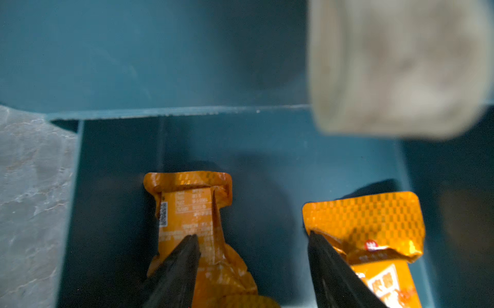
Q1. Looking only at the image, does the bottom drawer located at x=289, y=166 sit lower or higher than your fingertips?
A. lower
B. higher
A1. B

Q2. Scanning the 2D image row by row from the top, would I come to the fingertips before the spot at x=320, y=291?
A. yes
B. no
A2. A

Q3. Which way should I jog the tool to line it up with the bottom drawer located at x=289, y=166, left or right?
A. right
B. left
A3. A

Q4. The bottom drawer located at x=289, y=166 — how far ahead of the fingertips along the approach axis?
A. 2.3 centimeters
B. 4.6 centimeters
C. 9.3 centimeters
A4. B

